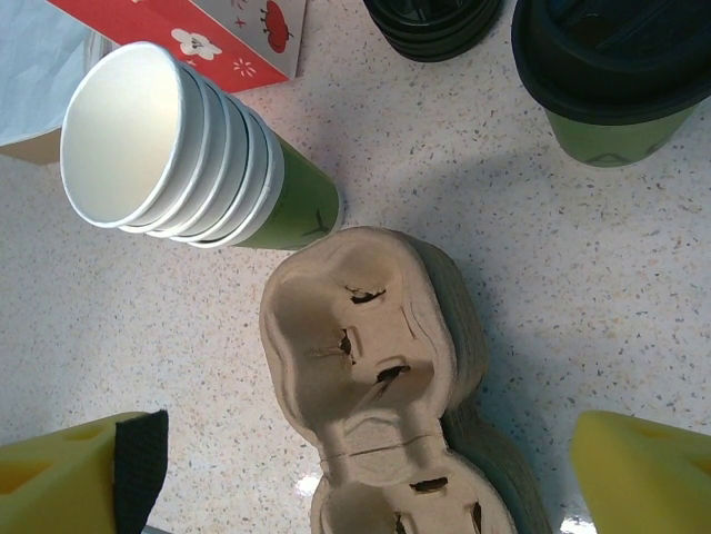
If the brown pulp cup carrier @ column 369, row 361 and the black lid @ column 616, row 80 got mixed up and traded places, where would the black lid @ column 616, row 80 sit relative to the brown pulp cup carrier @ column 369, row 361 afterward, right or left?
Left.
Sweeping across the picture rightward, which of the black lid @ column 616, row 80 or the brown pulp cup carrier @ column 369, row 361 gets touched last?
The black lid.
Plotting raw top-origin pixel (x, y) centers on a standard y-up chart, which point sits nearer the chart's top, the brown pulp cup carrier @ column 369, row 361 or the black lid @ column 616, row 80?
The brown pulp cup carrier.
